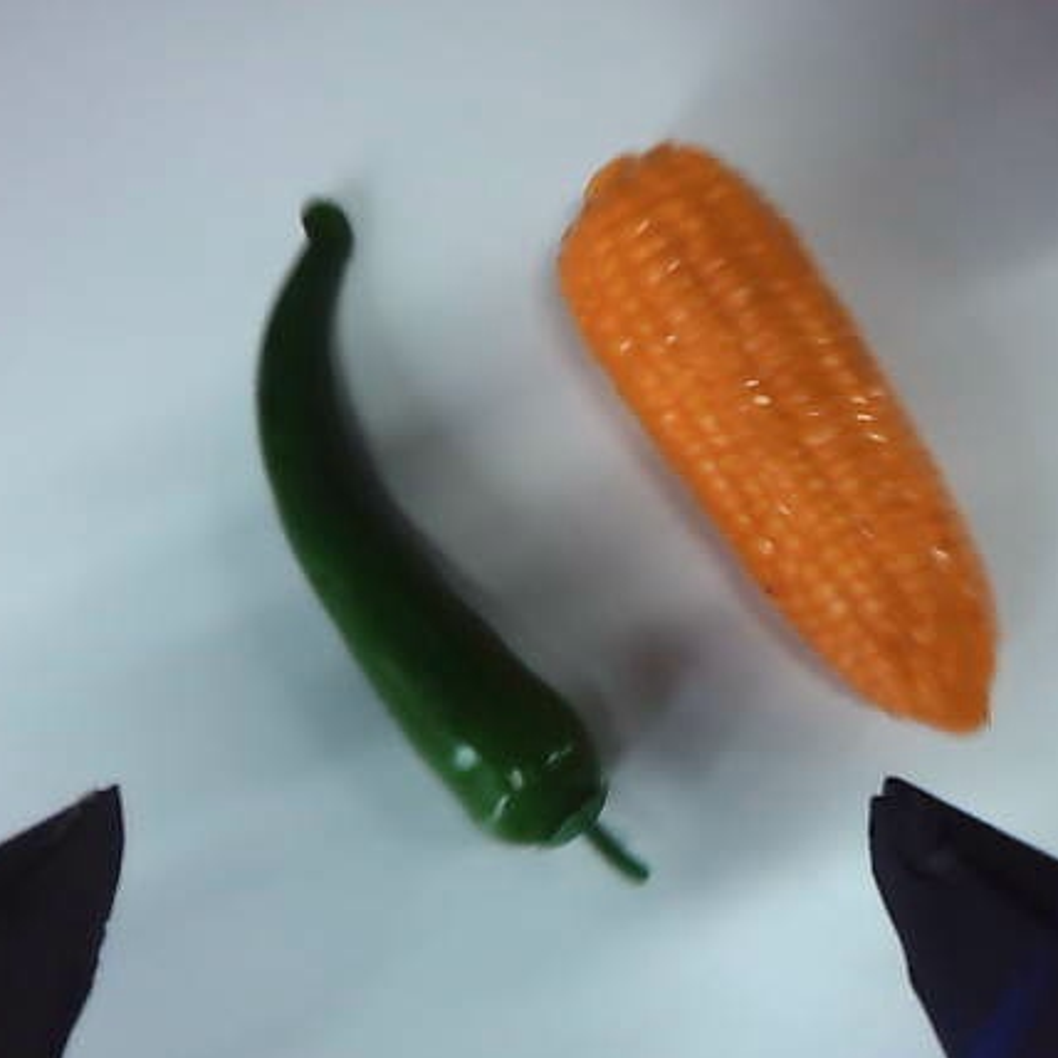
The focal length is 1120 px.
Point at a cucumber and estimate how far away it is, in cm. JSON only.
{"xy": [409, 594], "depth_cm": 23.6}
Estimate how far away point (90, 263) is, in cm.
30.6
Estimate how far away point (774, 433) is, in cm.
21.6
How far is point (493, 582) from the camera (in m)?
0.279
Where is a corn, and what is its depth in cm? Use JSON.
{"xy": [779, 443], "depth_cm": 21.6}
